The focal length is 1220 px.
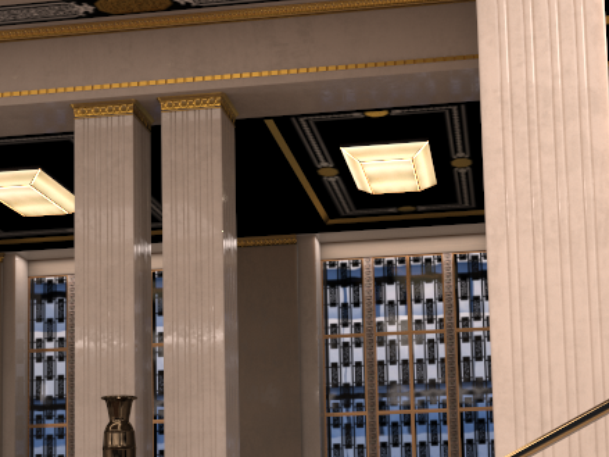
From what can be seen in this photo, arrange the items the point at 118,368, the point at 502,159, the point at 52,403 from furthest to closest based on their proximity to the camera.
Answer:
1. the point at 52,403
2. the point at 118,368
3. the point at 502,159

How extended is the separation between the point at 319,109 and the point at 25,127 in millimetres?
3589

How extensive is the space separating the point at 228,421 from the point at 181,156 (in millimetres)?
3062

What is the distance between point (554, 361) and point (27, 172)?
12.0m

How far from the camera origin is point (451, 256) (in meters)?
20.8

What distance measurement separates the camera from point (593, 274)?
6.59m

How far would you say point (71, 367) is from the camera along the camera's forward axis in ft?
70.3

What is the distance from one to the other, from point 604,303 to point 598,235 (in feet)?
1.23

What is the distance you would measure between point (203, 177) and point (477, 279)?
7.91 m

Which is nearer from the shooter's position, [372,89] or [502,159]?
[502,159]

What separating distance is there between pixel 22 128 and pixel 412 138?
4.98m

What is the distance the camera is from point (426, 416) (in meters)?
20.2

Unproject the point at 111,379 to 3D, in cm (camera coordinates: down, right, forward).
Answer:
(169, -216, 1360)

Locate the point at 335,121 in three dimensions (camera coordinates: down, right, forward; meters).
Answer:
(-1.32, 0.38, 15.66)

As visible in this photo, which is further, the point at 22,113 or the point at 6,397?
the point at 6,397

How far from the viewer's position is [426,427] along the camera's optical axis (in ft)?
66.2

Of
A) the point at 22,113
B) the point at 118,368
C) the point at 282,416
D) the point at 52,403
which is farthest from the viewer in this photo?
the point at 52,403

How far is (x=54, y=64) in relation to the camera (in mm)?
14431

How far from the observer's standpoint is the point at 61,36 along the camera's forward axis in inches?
570

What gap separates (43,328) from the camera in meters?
21.7

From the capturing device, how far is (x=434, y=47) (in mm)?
13727

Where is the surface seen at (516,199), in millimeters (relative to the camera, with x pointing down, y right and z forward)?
(-155, 1163, 6762)

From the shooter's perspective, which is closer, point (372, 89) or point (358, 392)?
point (372, 89)
